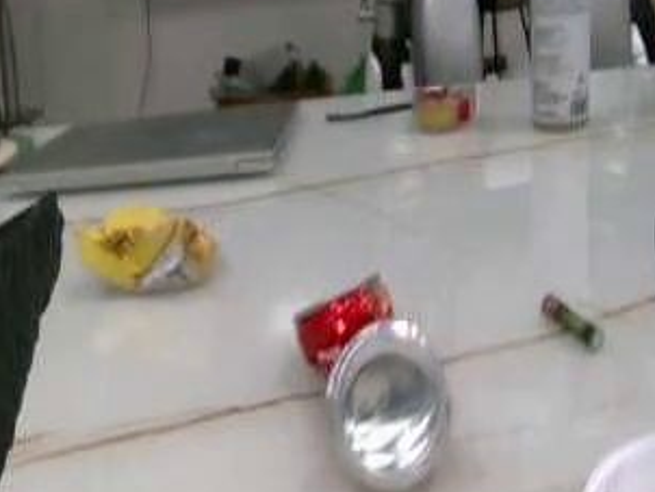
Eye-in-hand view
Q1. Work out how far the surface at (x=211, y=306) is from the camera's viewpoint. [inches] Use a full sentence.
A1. From the viewpoint of this photo, the surface at (x=211, y=306) is 19.4 in away.

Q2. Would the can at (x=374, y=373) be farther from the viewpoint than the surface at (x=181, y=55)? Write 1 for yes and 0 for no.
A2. 0

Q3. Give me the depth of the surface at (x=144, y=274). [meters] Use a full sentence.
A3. Relative to the camera, the surface at (x=144, y=274) sits at a depth of 0.514 m.

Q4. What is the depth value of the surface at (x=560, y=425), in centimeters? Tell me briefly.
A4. The surface at (x=560, y=425) sits 35.6 cm from the camera.

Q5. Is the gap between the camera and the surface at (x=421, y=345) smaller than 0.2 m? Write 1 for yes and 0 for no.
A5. 0

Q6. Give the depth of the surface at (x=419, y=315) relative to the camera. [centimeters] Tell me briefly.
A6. The depth of the surface at (x=419, y=315) is 45.5 cm.

